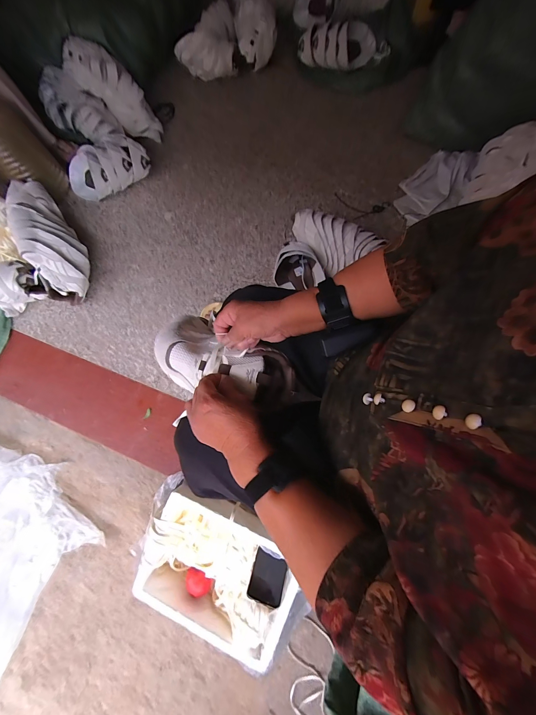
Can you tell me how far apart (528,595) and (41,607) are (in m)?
1.20

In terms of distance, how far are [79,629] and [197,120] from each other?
6.112ft

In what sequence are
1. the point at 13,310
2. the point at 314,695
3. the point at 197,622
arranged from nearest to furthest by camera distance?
1. the point at 197,622
2. the point at 314,695
3. the point at 13,310

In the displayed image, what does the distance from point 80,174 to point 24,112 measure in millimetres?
234

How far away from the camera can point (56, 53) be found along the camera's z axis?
1150mm

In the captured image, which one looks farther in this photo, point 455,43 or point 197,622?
point 455,43

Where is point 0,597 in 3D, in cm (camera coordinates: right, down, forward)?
(-75.4, 67.8, 78.6)

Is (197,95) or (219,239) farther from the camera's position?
(197,95)

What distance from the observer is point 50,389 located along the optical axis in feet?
2.97

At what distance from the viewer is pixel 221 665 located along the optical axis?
2.387ft

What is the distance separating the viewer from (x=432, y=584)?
0.17 m

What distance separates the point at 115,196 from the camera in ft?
3.73

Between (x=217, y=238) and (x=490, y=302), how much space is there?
3.229 ft

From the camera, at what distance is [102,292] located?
101.2 centimetres

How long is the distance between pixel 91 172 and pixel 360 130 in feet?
3.34

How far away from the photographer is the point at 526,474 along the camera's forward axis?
0.16 metres

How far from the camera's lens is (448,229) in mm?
274

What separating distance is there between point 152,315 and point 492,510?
999 millimetres

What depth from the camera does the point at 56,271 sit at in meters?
0.90

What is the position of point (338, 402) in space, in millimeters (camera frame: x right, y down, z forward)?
(93, 60, 367)

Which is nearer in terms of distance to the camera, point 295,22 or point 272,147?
point 272,147

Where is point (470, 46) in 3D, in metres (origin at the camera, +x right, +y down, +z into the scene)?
(0.511, -0.784, 0.702)

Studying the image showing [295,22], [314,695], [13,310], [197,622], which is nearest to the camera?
[197,622]
